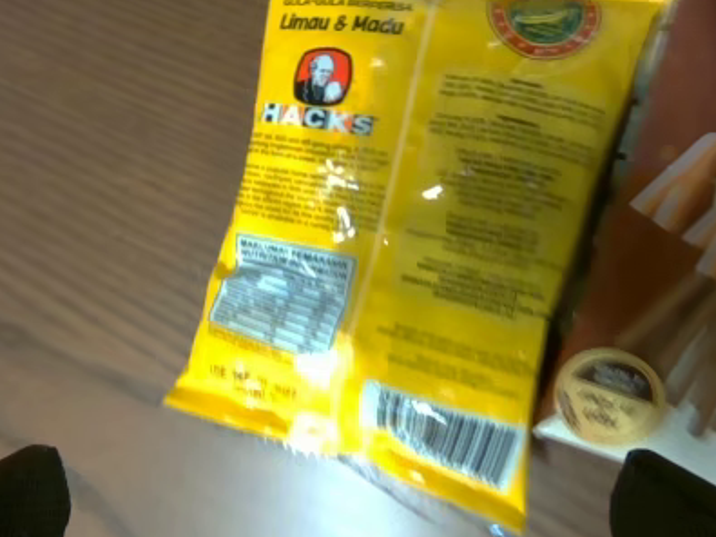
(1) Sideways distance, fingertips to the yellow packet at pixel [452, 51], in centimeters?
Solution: right: 3.2cm
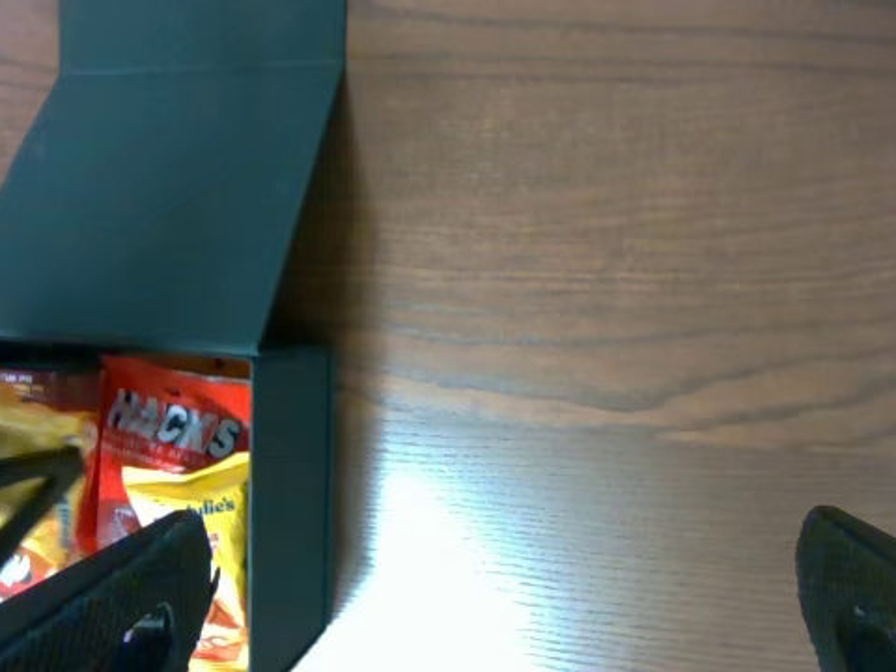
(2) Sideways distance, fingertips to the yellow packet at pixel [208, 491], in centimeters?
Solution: left: 14.1cm
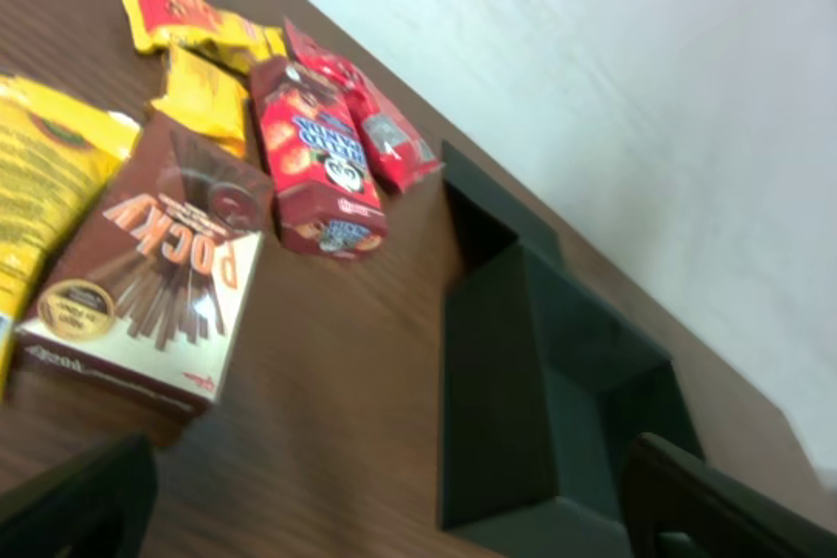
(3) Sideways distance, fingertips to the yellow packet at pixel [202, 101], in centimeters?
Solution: left: 10.8cm
